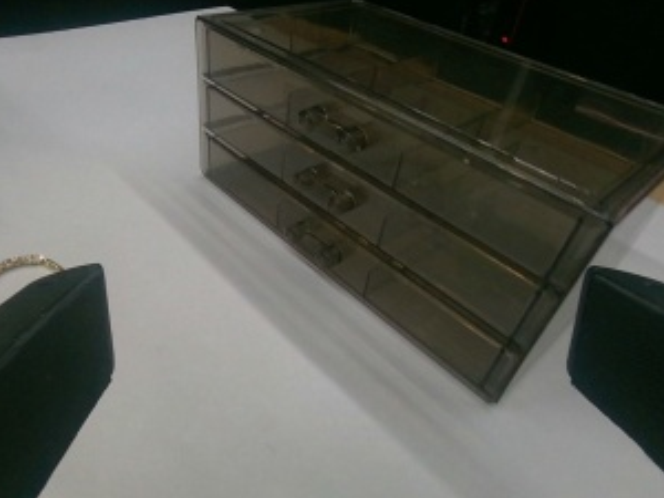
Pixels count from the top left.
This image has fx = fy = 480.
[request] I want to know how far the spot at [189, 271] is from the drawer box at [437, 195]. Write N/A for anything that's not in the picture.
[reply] Roughly 139 mm.
